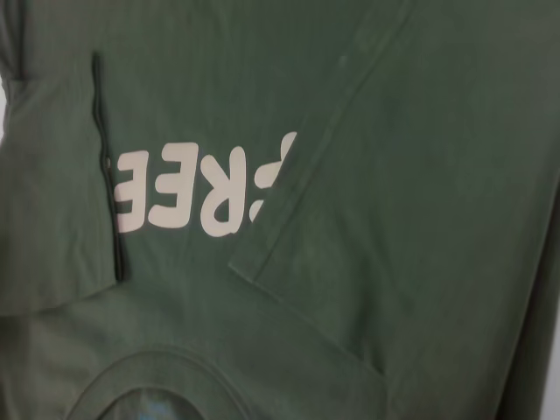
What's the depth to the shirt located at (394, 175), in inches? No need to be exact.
9 in
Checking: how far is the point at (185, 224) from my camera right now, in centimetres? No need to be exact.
31 cm
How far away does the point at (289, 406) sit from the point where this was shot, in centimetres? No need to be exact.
25 cm
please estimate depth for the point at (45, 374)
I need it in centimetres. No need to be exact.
35 cm
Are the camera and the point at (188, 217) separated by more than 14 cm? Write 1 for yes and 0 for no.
1
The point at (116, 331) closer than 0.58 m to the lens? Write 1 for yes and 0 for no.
1
